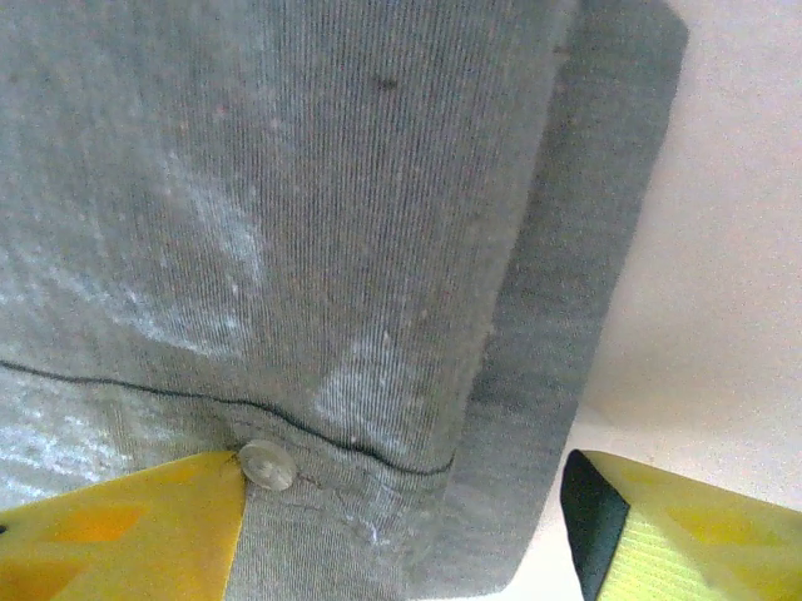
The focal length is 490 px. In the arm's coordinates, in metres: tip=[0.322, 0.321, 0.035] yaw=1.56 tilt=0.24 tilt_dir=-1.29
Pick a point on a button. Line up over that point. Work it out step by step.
Button: at (266, 463)
Spot straight below the gripper: (405, 476)
Error right in the picture: about -0.026 m
Error up in the picture: about 0.003 m
Picture right, in the arm's axes = (cos(yaw), sin(yaw)) = (cos(1.56), sin(1.56)) = (0.011, 1.000)
Picture up, in the arm's axes = (-sin(yaw), cos(yaw)) = (-1.000, 0.011)
Move = error right * picture right + error up * picture up = -0.026 * (0.011, 1.000) + 0.003 * (-1.000, 0.011) = (-0.003, -0.026) m
Target = tip + move = (0.322, 0.321) + (-0.003, -0.026) = (0.319, 0.295) m
Length of the move = sqrt((-0.003)^2 + (-0.026)^2) = 0.026 m
Already lined up (within 0.02 m)? 0.026 >= 0.02, so no
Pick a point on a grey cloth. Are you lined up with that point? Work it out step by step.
Grey cloth: at (313, 188)
Spot straight below the gripper: (405, 476)
Error right in the picture: about -0.014 m
Error up in the picture: about 0.055 m
Picture right, in the arm's axes = (cos(yaw), sin(yaw)) = (cos(1.56), sin(1.56)) = (0.011, 1.000)
Picture up, in the arm's axes = (-sin(yaw), cos(yaw)) = (-1.000, 0.011)
Move = error right * picture right + error up * picture up = -0.014 * (0.011, 1.000) + 0.055 * (-1.000, 0.011) = (-0.055, -0.013) m
Target = tip + move = (0.322, 0.321) + (-0.055, -0.013) = (0.267, 0.308) m
Length of the move = sqrt((-0.055)^2 + (-0.013)^2) = 0.057 m
Lined up (within 0.02 m)? 0.057 >= 0.02, so no
